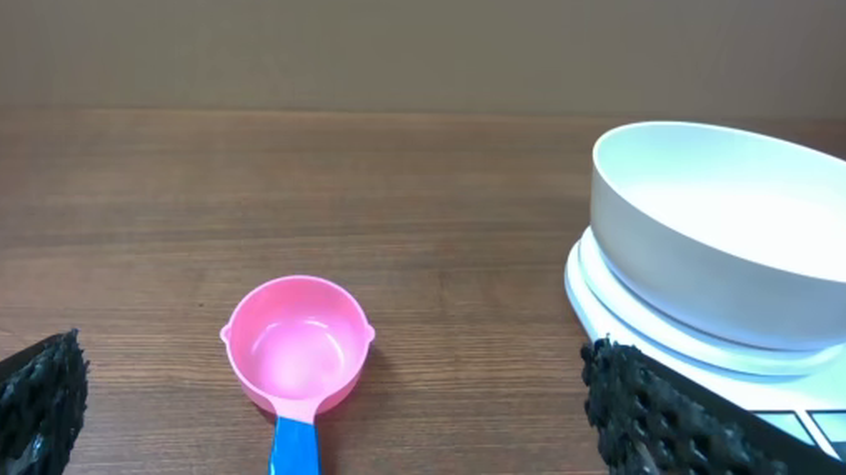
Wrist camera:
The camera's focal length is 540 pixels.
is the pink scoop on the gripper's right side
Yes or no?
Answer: no
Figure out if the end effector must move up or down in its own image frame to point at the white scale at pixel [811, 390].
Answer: down
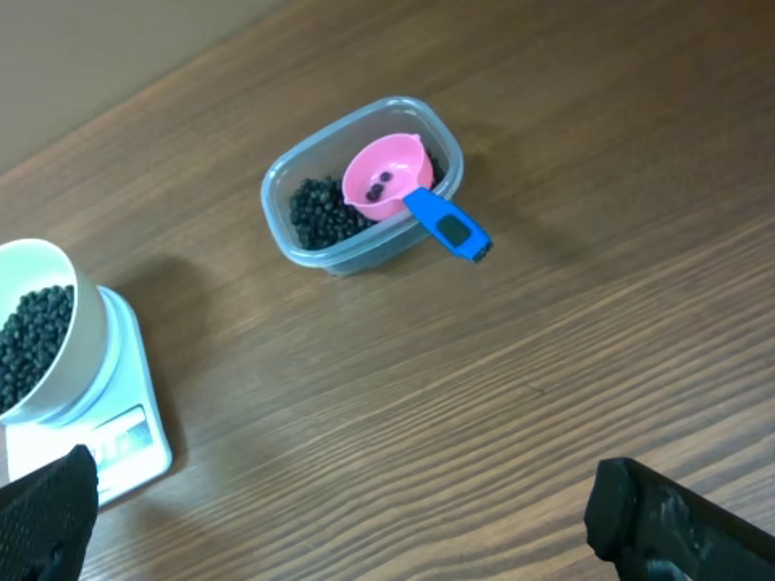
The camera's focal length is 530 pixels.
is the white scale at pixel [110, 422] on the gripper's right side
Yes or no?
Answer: no
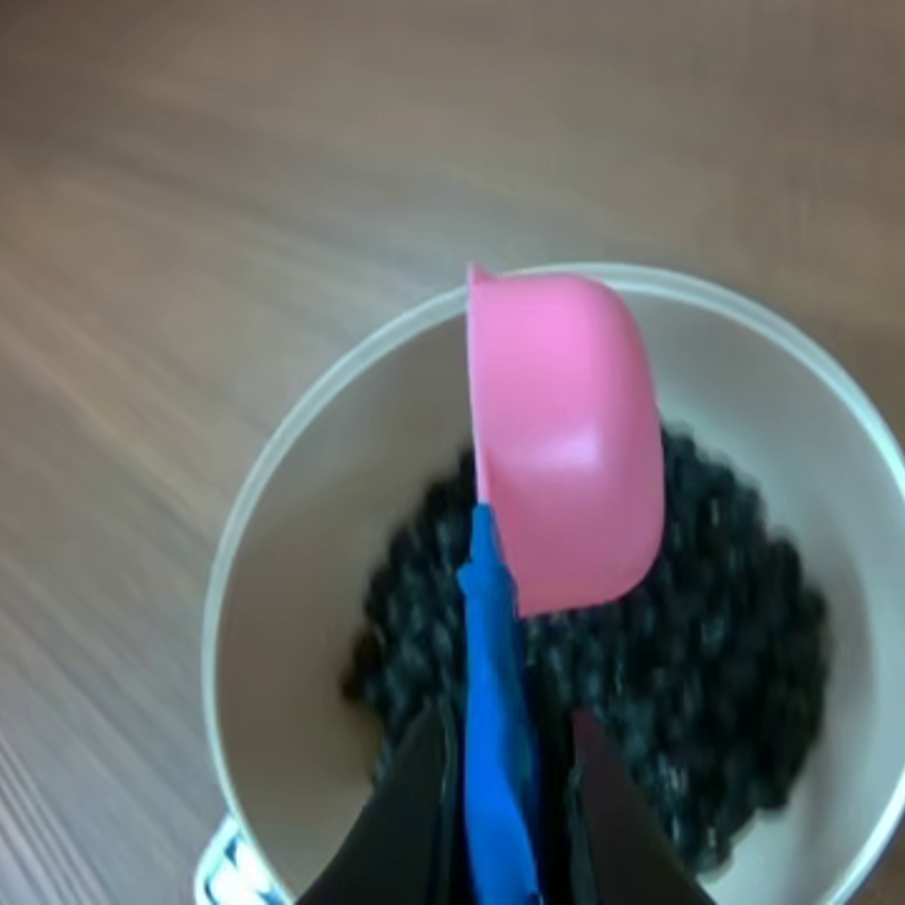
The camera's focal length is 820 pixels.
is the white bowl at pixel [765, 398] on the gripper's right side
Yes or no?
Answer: yes
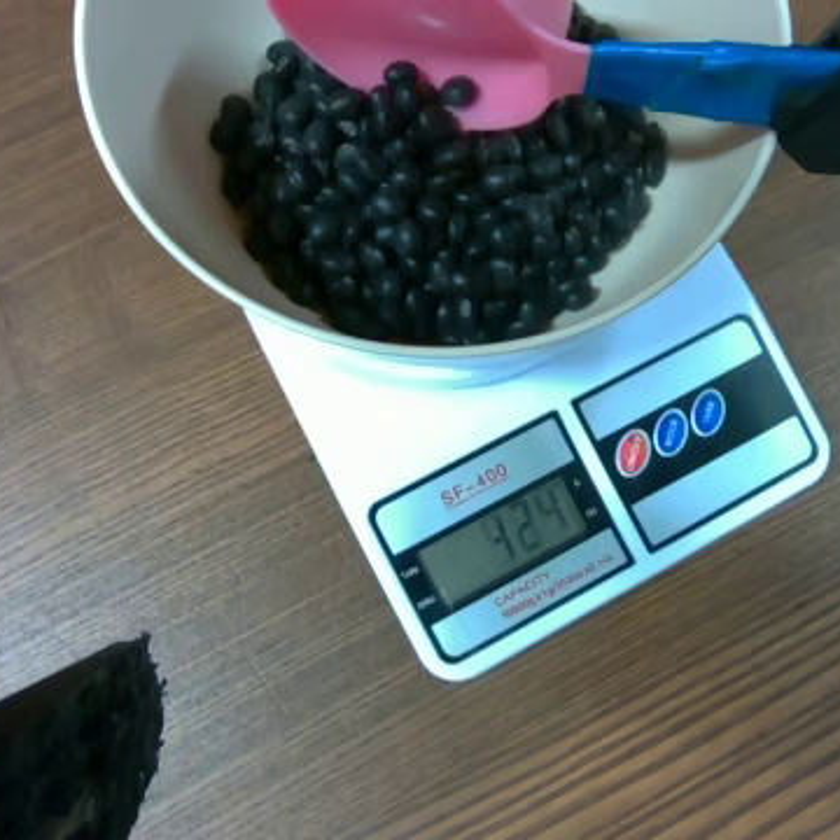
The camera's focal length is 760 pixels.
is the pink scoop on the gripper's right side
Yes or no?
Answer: no
